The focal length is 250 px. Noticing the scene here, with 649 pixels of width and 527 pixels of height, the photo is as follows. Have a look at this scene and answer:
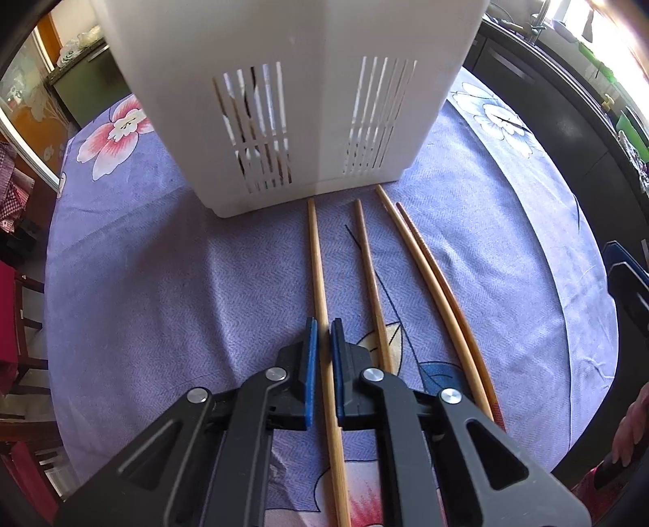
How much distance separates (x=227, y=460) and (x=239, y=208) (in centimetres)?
13.1

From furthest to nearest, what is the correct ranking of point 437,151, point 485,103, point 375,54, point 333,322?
1. point 485,103
2. point 437,151
3. point 333,322
4. point 375,54

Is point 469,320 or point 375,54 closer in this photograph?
point 375,54

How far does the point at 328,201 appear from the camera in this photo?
0.504 ft

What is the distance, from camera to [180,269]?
0.136 m

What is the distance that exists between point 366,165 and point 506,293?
0.420 ft

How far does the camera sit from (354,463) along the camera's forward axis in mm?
104

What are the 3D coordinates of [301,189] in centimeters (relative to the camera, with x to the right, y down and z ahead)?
(-1.2, -4.5, 14.1)

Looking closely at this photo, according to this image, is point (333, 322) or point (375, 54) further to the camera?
point (333, 322)

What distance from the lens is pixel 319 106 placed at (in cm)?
8.5

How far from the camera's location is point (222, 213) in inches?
5.53

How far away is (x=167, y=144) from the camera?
79 mm

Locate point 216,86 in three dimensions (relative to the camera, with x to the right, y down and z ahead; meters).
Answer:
(-0.036, -0.061, 0.063)

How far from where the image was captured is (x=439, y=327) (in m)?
0.131

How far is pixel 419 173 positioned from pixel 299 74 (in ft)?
0.411

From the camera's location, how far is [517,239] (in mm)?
154

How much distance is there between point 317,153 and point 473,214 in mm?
123

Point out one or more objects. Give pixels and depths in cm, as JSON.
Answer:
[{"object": "white holder", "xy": [284, 101], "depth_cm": 7.9}]
